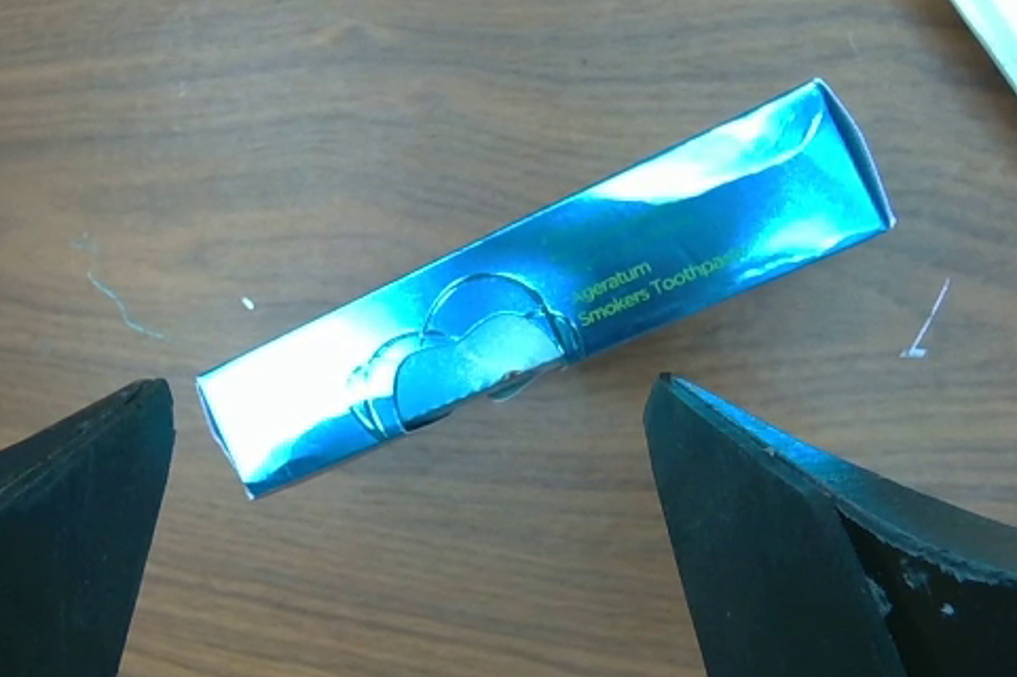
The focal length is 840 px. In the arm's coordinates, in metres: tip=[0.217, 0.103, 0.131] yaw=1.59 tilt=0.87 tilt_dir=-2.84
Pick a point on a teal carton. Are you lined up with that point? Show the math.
Teal carton: at (546, 293)
Spot straight below the gripper: (496, 348)
Gap right in the picture ≈ 0.013 m
Gap up in the picture ≈ 0.015 m
Picture right, in the arm's axes = (cos(yaw), sin(yaw)) = (cos(1.59), sin(1.59)) = (-0.019, 1.000)
Picture up, in the arm's axes = (-sin(yaw), cos(yaw)) = (-1.000, -0.019)
Move = gap right × picture right + gap up × picture up = 0.013 × (-0.019, 1.000) + 0.015 × (-1.000, -0.019) = (-0.015, 0.013) m
New position = tip + move = (0.217, 0.103) + (-0.015, 0.013) = (0.202, 0.116) m
Length of the move = √((-0.015)² + 0.013²) = 0.01985 m
Lined up (within 0.02 m)? 0.01985 < 0.02, so yes
